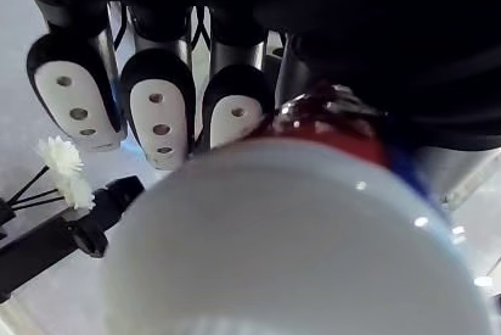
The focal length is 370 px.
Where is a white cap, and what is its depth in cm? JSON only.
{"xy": [307, 330], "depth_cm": 4.7}
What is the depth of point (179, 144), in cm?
11.4
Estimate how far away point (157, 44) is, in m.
0.10
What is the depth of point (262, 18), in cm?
6.3
